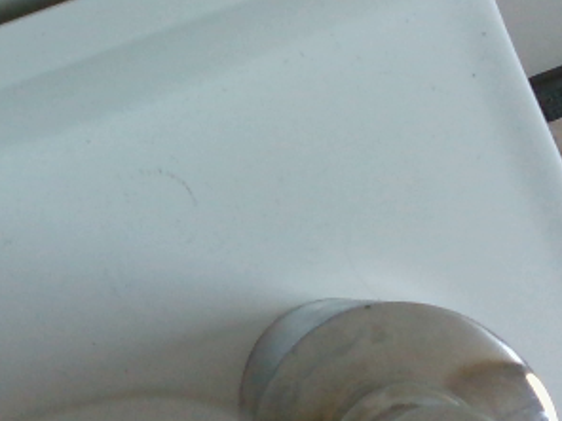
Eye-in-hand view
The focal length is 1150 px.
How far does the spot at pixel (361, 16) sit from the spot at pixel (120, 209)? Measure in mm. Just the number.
102
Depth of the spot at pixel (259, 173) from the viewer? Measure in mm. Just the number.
379
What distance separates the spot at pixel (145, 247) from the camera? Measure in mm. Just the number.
374
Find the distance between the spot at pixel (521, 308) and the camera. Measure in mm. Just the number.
384
